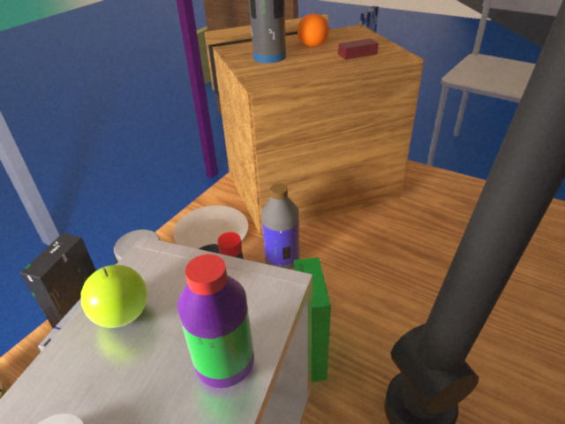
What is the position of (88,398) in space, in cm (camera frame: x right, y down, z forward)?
(-16.7, 16.1, 38.0)

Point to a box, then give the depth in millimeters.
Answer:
(59,276), 658 millimeters

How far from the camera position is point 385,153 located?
900 millimetres

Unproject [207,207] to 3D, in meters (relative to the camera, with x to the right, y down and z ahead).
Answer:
(-0.165, -0.011, 0.973)

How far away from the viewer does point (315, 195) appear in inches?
35.47

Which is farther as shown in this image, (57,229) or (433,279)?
(57,229)

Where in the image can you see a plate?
[208, 225]

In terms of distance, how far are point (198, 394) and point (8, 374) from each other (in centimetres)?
47.8

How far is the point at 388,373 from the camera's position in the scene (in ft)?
2.178

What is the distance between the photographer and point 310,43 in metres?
0.862

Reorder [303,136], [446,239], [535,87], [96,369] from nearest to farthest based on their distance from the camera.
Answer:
[535,87], [96,369], [303,136], [446,239]

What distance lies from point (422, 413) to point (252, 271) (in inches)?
11.74

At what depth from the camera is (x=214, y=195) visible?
102.9 centimetres

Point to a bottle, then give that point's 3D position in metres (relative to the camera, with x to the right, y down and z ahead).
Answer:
[216,322], at (-0.049, 0.083, 0.330)

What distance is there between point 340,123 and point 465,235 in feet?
1.433

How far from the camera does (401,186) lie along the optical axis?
3.202 ft

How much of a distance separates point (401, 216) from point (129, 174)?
174.0 cm

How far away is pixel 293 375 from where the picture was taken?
1.945ft

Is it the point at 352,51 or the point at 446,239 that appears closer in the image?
the point at 352,51

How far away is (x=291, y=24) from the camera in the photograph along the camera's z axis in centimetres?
107.0
